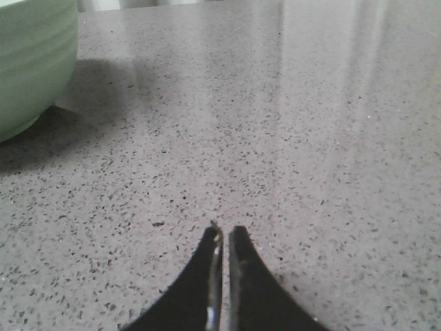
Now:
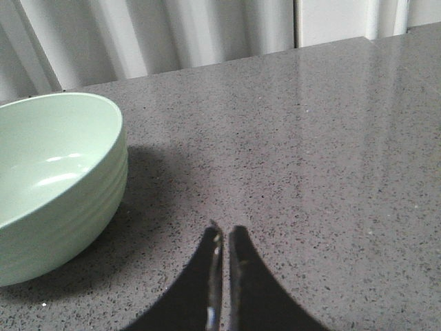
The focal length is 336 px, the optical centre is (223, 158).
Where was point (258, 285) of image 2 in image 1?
on the gripper
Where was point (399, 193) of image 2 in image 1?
[381, 99]
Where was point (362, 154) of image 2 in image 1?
[344, 71]
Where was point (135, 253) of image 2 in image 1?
[78, 141]
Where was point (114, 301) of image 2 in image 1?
[44, 180]
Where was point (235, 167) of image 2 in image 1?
[205, 77]
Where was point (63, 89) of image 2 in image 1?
hidden
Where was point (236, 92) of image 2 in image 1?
[214, 23]
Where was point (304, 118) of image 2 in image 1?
[285, 43]
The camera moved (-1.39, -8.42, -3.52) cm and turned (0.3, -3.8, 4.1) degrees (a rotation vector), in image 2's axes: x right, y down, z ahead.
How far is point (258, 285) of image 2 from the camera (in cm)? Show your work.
In image 1: it moves with the camera, so can't triangulate
Depth ≈ 7.8 cm
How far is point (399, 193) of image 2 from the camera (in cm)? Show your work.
In image 1: (381, 99)
Lens distortion: small
With the camera's turn undone = (381, 99) rotated by (-0.3, 3.8, -4.1) degrees = (404, 87)
Shift in y = 87 - 193 = -106 px
Pixels from centre = 87 - 158 = -71 px
Depth = (focal length * move down - pixels from centre * move ahead) / shift = (336 * (-8.42) - (-71) * (-3.52)) / (-106) = (-2829.12 - 249.92) / (-106) = -3079.04 / (-106) = 29.0 cm
